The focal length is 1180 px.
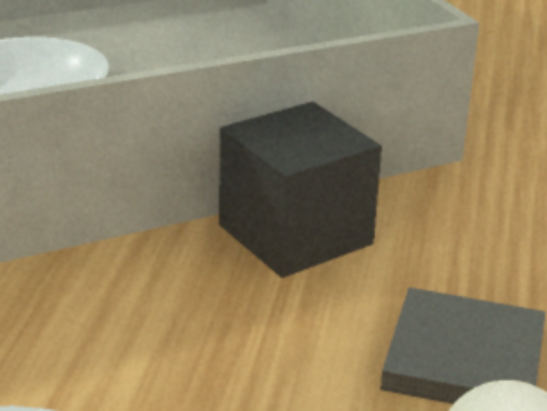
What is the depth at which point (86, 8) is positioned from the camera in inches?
29.27

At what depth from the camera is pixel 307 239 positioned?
0.499 meters

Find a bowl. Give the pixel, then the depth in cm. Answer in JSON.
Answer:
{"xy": [20, 67], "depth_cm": 65.0}

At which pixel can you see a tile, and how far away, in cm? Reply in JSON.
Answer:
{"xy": [460, 345], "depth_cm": 44.9}

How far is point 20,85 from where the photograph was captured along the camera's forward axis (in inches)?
25.14

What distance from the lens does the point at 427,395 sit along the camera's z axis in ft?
1.426

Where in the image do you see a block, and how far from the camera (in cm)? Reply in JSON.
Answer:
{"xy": [298, 187], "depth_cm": 48.2}

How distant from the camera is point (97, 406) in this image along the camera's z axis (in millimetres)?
429
